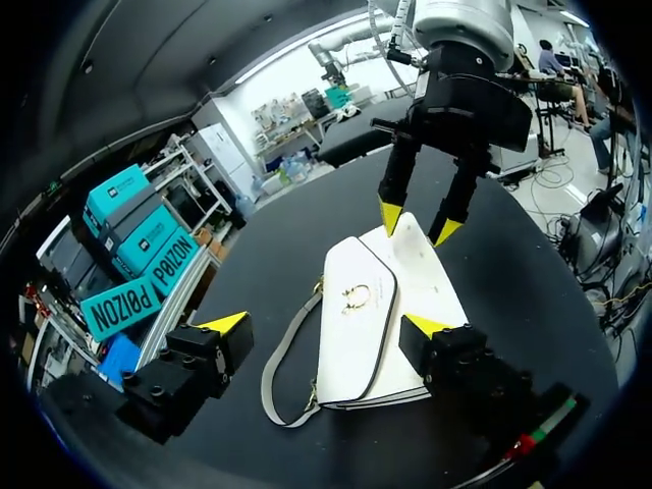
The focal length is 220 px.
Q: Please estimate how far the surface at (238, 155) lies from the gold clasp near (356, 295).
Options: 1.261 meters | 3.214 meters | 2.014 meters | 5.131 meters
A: 5.131 meters
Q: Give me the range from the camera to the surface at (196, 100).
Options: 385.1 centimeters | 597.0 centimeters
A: 385.1 centimeters
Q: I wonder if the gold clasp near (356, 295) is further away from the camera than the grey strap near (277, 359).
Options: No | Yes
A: No
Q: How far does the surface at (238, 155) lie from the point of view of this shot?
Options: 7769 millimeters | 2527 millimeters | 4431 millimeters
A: 4431 millimeters
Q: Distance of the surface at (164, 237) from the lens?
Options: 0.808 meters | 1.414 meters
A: 0.808 meters
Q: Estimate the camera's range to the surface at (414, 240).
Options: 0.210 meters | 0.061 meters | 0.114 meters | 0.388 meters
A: 0.210 meters
